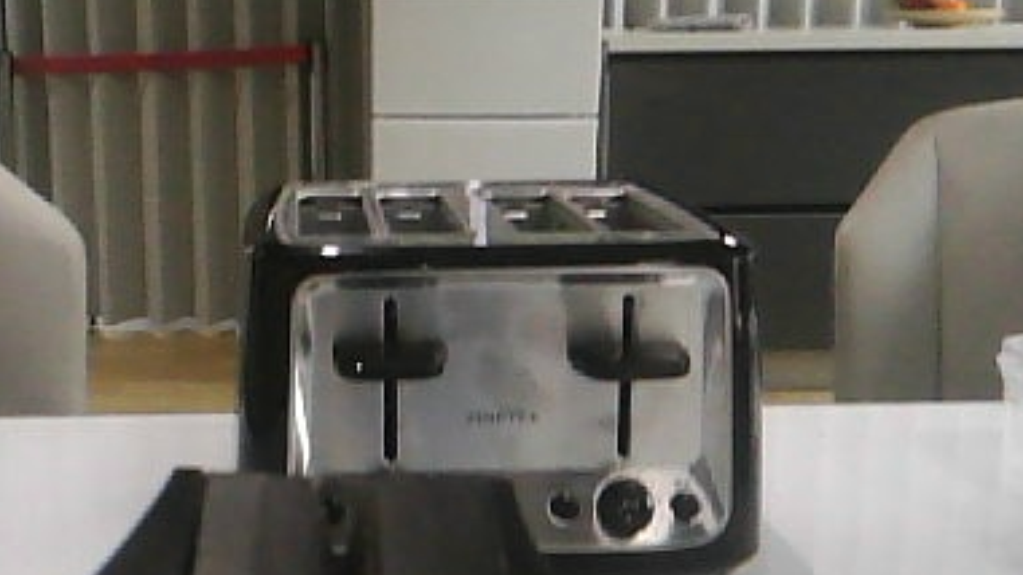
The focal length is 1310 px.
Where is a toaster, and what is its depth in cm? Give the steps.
Position in the image: (551, 337)
Opposite edges: (242, 376), (758, 376)
Apparent size = 758 - 242 = 516 px
Physical size ~ 25.2 cm
Distance = focal length * physical size / apparent size = 1310 * 25.2 / 516 = 64.0 cm
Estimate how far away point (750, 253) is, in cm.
64.0
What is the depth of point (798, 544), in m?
0.72
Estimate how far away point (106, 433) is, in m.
0.91
